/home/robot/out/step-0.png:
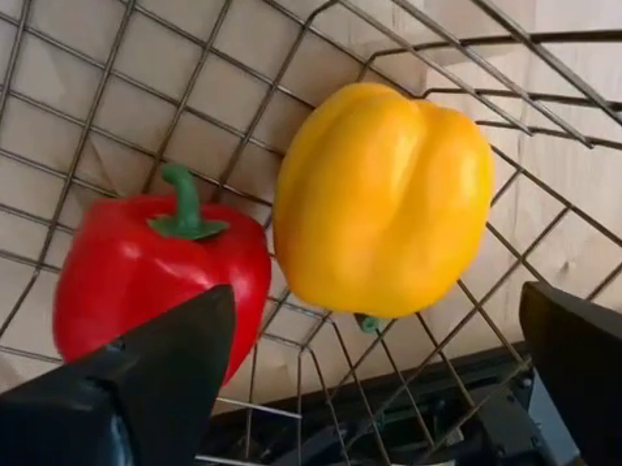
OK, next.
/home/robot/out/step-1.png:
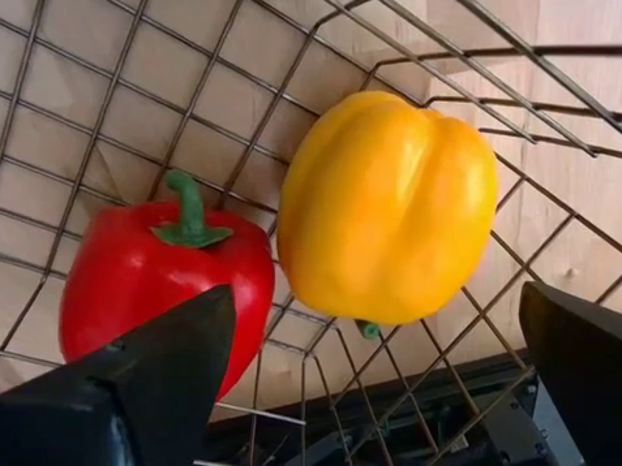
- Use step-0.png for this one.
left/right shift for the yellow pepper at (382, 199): 0.004 metres right
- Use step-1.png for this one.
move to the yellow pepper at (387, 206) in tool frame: 0.006 metres right; 0.017 metres up; 0.032 metres forward
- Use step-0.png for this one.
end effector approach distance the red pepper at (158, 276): 0.020 metres
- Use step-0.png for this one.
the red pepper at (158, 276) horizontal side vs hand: Left
